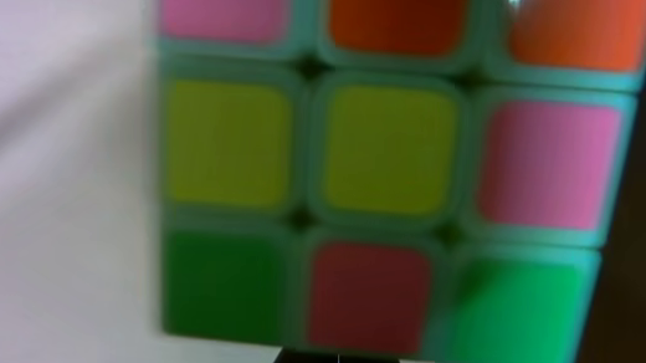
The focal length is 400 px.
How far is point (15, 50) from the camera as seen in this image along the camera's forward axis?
0.102 meters

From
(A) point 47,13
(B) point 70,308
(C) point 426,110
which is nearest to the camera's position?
(C) point 426,110

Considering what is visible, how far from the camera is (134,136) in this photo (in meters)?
0.105

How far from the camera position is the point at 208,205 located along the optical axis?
0.050 m

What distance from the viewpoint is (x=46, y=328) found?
122 millimetres

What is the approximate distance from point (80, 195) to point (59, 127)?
19 millimetres

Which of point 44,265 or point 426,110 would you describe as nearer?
point 426,110

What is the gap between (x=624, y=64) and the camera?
42 mm

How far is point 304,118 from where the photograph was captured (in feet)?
0.150

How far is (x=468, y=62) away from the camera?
43 mm

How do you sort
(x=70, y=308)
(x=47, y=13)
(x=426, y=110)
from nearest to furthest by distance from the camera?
1. (x=426, y=110)
2. (x=47, y=13)
3. (x=70, y=308)

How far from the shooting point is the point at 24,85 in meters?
0.104

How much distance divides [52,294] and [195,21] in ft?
0.363

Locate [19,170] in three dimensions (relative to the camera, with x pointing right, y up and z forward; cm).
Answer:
(-8.2, 0.3, 11.0)

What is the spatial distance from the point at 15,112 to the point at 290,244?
99 millimetres

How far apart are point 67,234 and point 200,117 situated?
91 mm

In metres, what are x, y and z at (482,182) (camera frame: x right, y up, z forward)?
(0.019, 0.000, 0.047)

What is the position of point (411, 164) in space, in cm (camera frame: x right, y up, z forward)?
(1.0, 0.2, 4.6)

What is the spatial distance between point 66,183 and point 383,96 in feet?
0.332

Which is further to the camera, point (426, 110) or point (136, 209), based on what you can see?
point (136, 209)

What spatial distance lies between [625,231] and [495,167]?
0.272ft

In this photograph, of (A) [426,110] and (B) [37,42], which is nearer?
(A) [426,110]

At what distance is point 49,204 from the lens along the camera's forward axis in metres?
0.112
